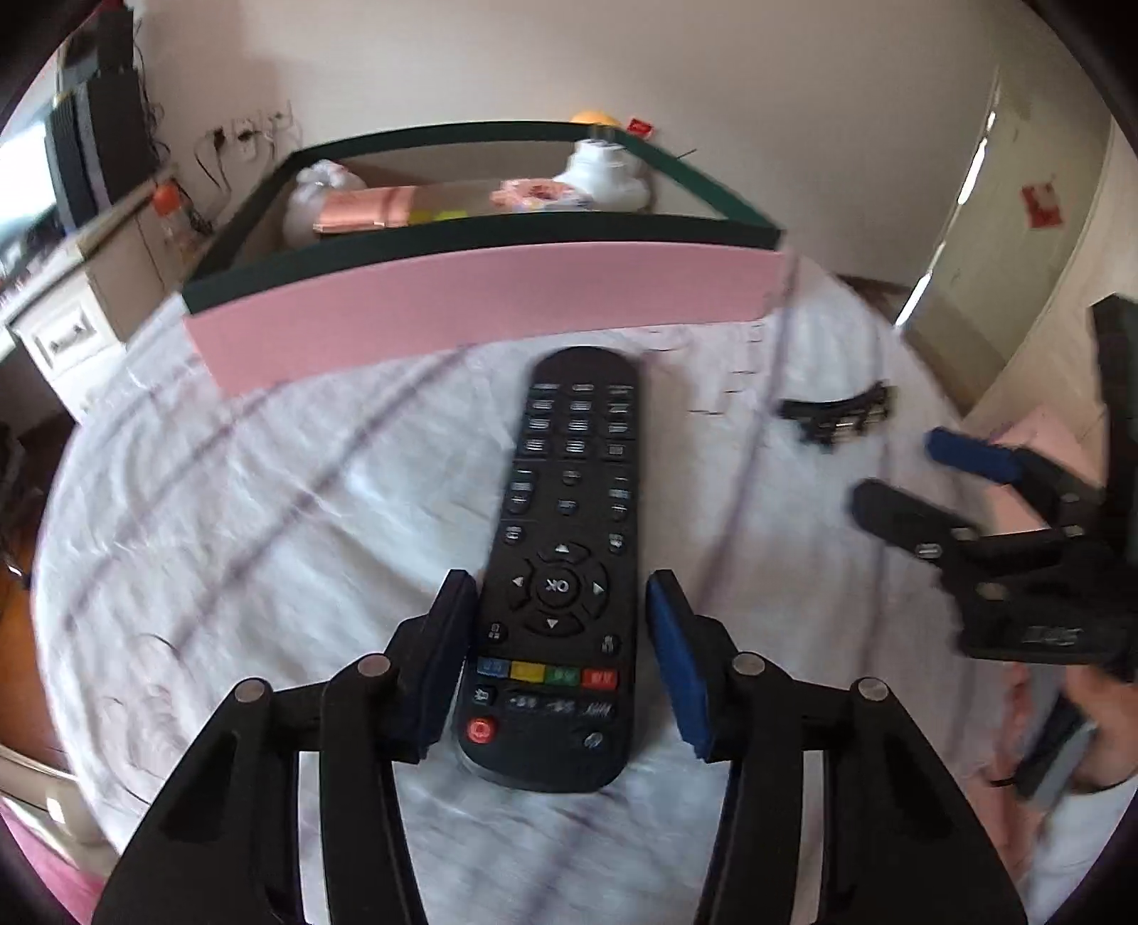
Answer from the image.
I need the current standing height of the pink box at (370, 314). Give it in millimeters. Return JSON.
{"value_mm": 41}

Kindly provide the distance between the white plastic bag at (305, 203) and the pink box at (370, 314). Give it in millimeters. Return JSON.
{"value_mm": 120}

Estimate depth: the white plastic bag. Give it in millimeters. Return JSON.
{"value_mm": 187}

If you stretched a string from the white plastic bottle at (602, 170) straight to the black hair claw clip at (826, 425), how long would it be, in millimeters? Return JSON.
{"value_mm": 213}

